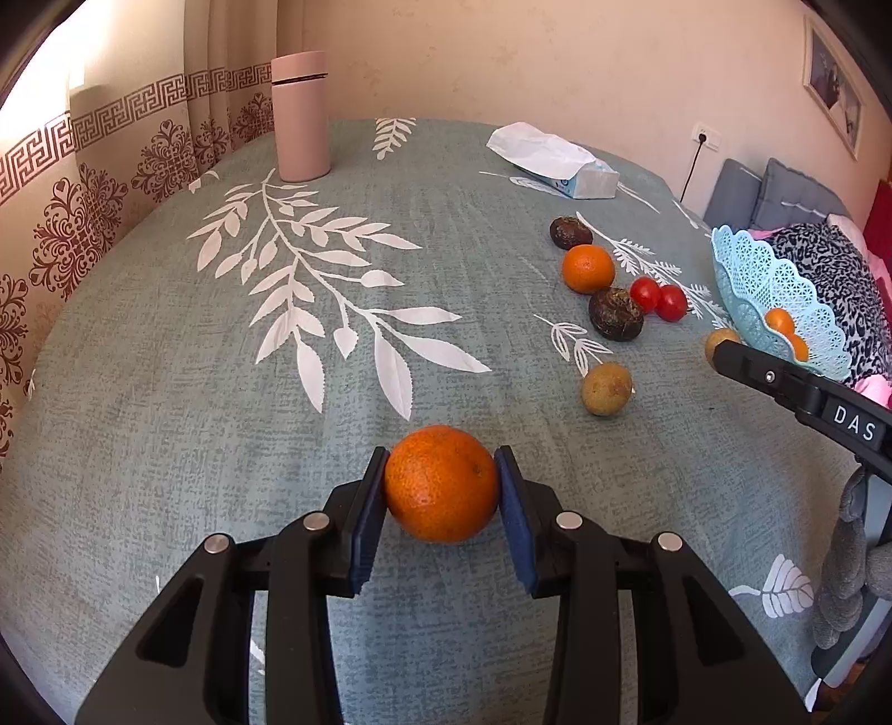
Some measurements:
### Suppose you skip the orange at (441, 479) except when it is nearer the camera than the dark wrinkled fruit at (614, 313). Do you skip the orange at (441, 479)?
No.

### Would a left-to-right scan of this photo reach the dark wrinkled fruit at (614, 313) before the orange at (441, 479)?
No.

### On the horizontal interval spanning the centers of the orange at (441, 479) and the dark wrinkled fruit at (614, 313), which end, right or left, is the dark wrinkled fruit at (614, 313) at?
Right.

